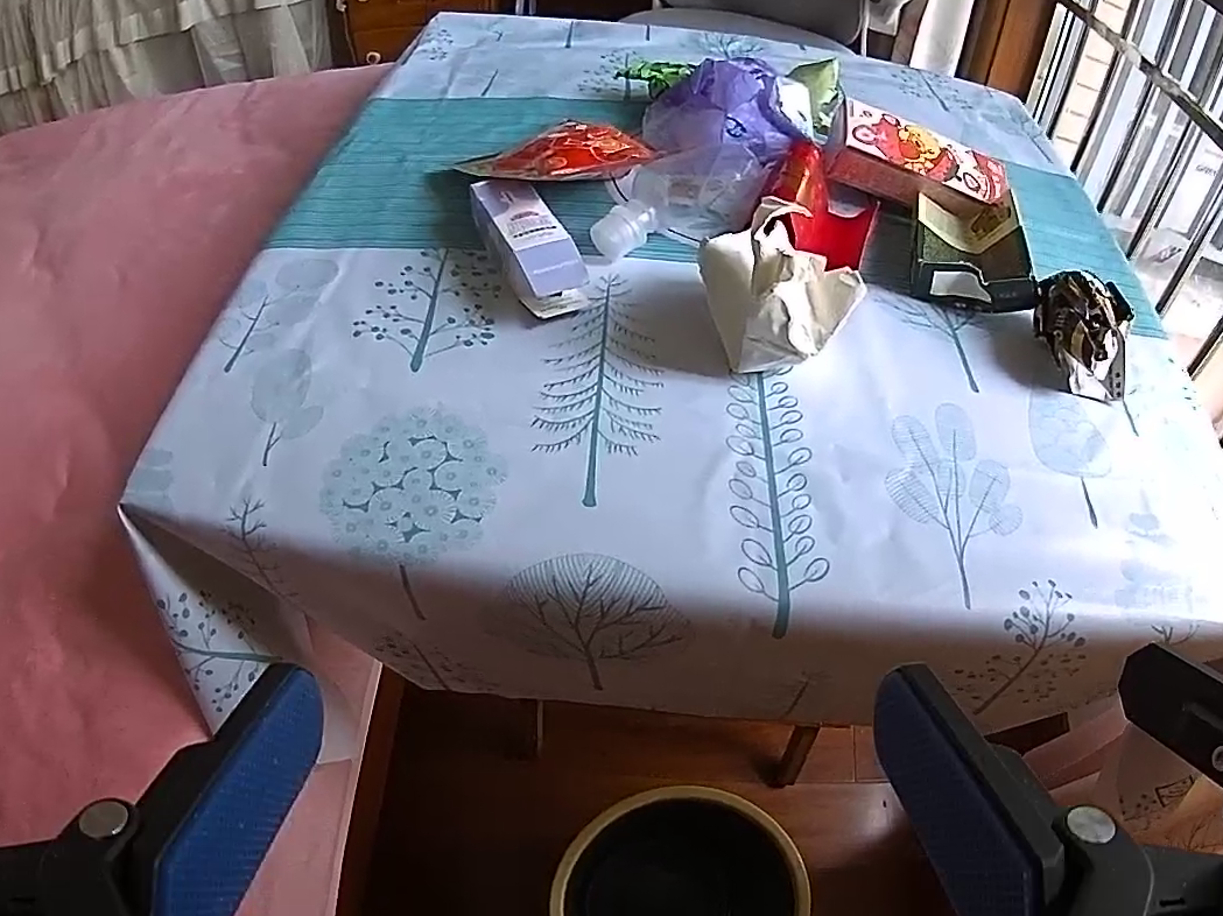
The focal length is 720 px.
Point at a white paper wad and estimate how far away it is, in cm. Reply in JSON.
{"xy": [777, 304], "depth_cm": 31.9}
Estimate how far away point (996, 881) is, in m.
0.07
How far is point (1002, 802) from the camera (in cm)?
7.1
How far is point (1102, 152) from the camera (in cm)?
86.2
